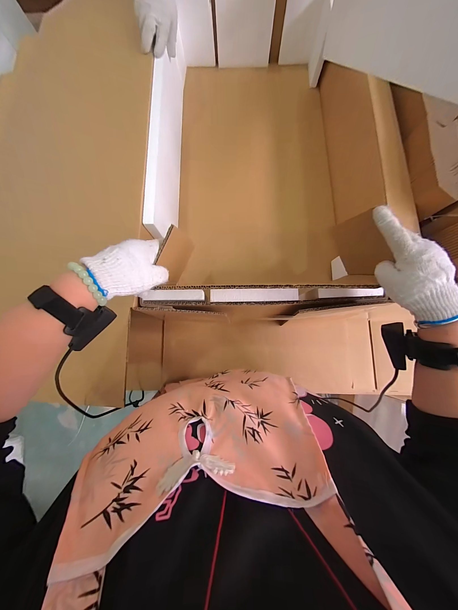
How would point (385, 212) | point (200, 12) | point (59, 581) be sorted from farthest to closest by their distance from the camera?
point (200, 12) > point (385, 212) > point (59, 581)

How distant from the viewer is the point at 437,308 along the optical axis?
0.921 ft

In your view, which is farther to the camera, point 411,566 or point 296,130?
point 296,130

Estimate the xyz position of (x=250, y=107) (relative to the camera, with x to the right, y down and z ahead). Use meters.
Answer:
(0.071, -0.661, 0.734)

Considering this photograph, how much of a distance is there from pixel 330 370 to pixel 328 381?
26 millimetres

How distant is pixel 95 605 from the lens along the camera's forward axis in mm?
129

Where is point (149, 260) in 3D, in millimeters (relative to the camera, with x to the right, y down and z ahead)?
(-114, -63, 313)

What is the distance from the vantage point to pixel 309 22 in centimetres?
63.7

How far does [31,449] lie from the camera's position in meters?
1.236

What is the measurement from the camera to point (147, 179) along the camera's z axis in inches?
18.41

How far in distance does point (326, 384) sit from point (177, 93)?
950 millimetres

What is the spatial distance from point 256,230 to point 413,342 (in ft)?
1.479

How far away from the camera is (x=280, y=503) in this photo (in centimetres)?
17.3

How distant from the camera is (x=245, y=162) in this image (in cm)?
69.2

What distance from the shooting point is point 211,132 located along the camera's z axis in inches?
28.05

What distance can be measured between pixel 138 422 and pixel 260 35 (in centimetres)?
105.3

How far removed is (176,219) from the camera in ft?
2.028

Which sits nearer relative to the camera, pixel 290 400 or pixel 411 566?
pixel 411 566

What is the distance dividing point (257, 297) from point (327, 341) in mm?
276

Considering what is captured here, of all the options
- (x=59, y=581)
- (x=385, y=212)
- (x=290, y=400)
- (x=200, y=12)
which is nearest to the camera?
(x=59, y=581)

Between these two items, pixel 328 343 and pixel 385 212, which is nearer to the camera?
pixel 385 212

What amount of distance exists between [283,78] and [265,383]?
983 mm

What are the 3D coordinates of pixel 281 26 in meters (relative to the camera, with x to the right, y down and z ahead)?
(0.156, -0.829, 0.652)
